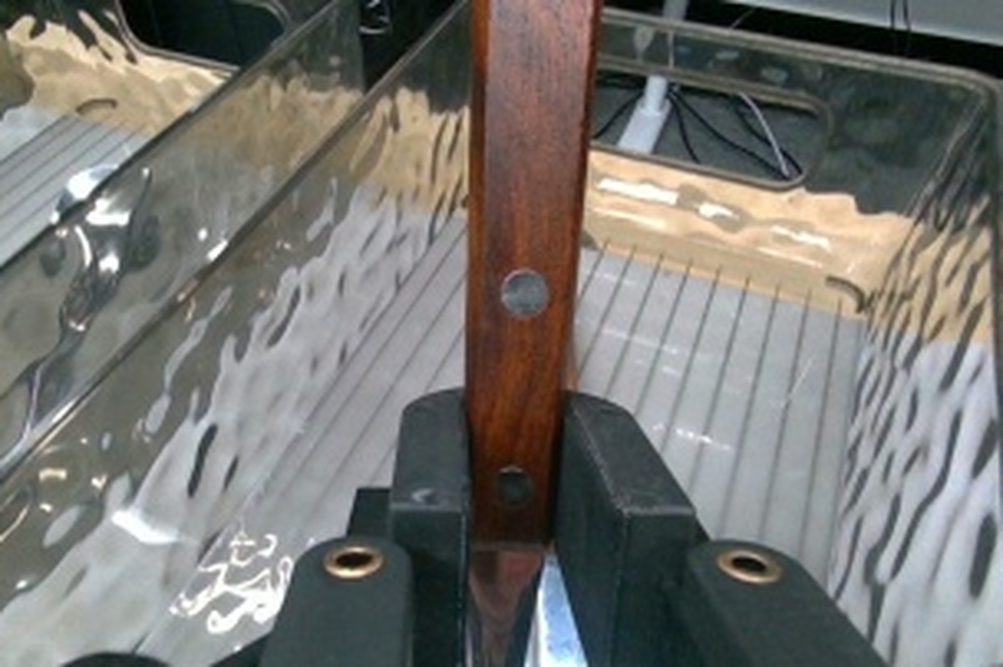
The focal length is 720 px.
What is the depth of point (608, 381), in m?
0.23
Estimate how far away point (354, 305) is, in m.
0.22
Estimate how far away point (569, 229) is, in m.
0.08
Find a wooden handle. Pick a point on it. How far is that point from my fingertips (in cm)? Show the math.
Where the fingertips would meet: at (494, 438), depth ~ 11.2 cm
Wooden handle: at (532, 34), depth ~ 7.2 cm
Forward = object depth - fingertip depth = 7.2 - 11.2 = -4.0 cm
Right of the fingertips ~ 0.1 cm
Down from the fingertips ~ -4.3 cm
Total distance = sqrt(forward**2 + right**2 + down**2) = sqrt((-4.0)**2 + 0.1**2 + (-4.3)**2) = 5.9 cm
